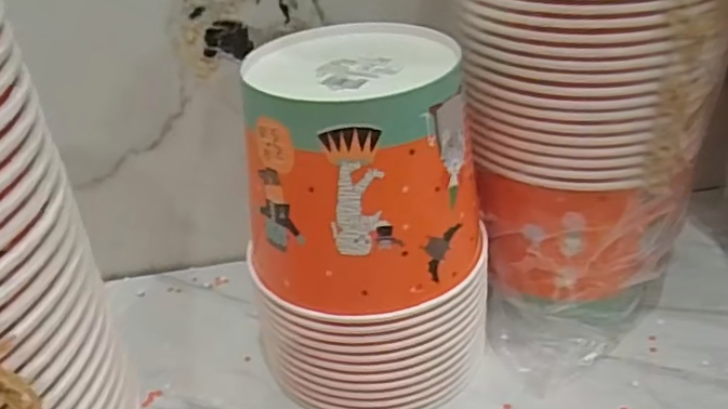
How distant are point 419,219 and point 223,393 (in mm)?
205

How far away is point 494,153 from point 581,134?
55 millimetres

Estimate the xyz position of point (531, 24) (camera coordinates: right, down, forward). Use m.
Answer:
(0.097, -0.104, 0.394)

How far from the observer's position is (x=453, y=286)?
0.420m

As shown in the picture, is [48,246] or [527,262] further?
[527,262]

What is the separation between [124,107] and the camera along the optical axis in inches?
21.79

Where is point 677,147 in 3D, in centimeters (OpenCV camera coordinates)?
(19.4, -3.5, 42.2)

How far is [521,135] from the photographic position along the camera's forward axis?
0.427 meters

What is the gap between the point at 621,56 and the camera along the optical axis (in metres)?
0.390

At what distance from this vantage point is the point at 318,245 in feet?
1.296

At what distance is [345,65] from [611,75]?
158 mm

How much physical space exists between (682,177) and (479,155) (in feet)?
0.435

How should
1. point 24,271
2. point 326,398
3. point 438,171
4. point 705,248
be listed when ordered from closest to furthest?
point 24,271 → point 438,171 → point 326,398 → point 705,248

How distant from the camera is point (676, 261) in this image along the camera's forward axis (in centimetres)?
57.0

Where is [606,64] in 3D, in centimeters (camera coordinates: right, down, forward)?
(14.0, -8.1, 39.4)

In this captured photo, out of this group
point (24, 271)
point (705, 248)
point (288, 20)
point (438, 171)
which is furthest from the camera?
point (705, 248)

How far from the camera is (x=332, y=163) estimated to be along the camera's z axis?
1.203ft

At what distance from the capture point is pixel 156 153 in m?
0.564

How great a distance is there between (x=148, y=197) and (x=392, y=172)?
0.293 m

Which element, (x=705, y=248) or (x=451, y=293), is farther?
(x=705, y=248)

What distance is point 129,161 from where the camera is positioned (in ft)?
1.858

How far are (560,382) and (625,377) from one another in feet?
0.149
